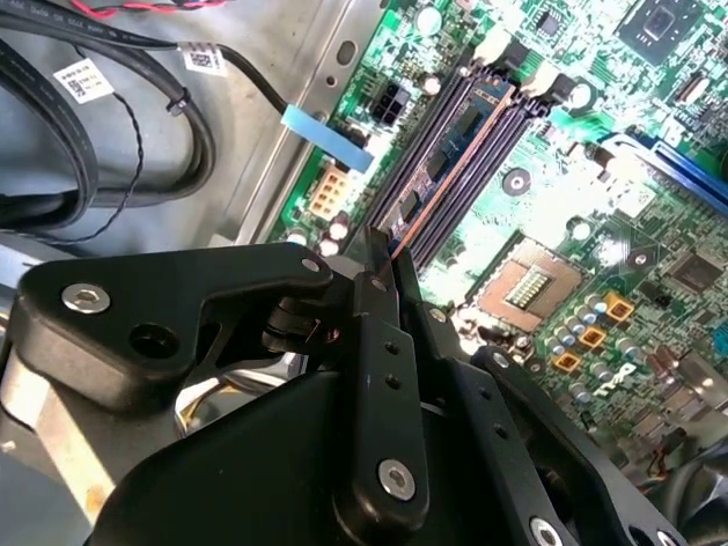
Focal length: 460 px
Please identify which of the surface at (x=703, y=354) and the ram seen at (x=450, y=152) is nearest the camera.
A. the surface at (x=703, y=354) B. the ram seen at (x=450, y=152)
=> B
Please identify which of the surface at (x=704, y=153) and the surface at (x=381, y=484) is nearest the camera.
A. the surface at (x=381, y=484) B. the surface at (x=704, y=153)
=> A
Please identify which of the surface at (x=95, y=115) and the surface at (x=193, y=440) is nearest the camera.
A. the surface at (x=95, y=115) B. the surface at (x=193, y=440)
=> B
